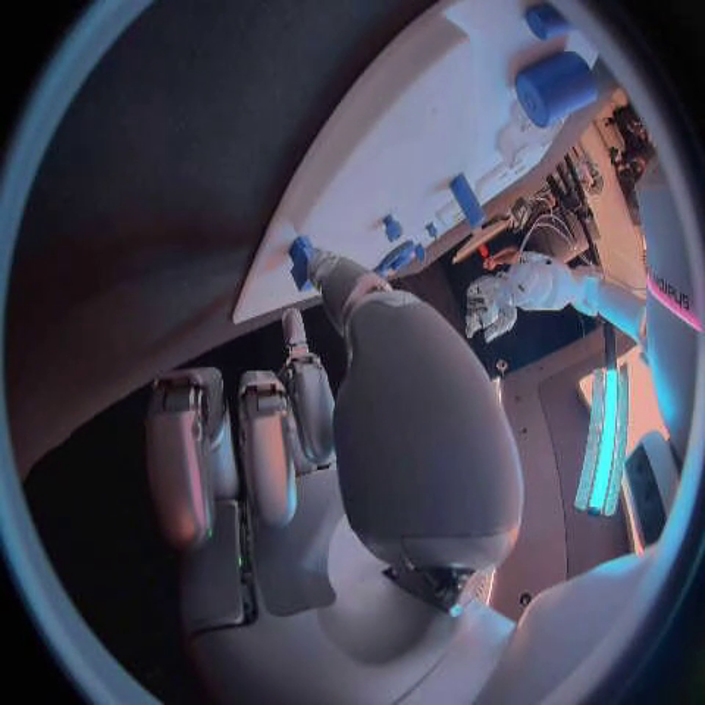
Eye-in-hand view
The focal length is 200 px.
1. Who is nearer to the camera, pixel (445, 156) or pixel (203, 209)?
Pixel (203, 209).
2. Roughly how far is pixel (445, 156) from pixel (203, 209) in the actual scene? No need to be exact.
~14 centimeters.
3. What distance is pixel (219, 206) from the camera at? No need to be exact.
~7 centimeters.
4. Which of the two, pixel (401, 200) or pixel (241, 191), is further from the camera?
Pixel (401, 200).
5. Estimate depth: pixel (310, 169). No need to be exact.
~8 centimeters.
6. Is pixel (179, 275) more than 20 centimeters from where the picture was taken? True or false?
False.
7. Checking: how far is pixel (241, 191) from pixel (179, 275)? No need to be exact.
~6 centimeters.
